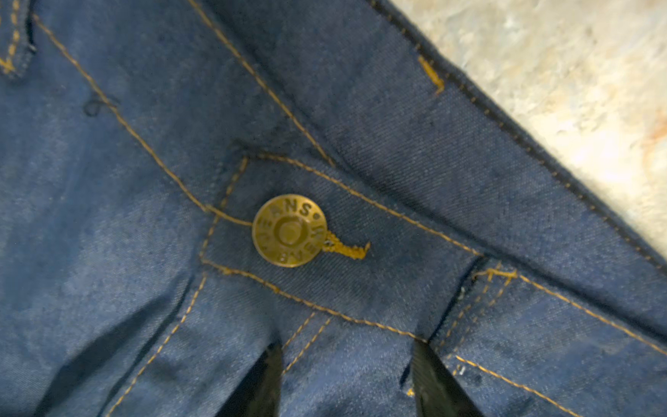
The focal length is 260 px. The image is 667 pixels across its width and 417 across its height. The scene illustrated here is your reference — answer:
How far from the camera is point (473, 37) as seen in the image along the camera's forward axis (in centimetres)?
6.9

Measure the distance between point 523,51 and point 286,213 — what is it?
0.08 metres

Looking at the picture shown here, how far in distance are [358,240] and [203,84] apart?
0.219ft

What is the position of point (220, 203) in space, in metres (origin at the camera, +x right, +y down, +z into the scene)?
(-0.039, -0.002, 0.089)

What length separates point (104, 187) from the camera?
0.302 ft

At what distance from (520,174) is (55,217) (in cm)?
16.0

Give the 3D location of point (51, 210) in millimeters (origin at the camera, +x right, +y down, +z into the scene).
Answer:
(-103, 1, 96)

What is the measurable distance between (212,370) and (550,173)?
13.6 centimetres

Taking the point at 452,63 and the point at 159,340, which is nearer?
the point at 452,63

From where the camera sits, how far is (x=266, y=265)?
0.09 metres

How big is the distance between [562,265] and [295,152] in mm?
92

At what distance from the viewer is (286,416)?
0.339 ft

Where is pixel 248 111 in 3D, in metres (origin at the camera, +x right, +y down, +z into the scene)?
(-0.026, -0.028, 0.080)

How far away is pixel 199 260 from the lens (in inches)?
3.74

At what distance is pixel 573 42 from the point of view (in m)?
0.07

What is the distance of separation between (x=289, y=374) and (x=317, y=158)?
7.8 cm

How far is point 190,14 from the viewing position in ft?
0.25

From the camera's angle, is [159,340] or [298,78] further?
[159,340]

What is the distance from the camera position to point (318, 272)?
3.61 inches

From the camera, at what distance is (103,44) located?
0.264 feet
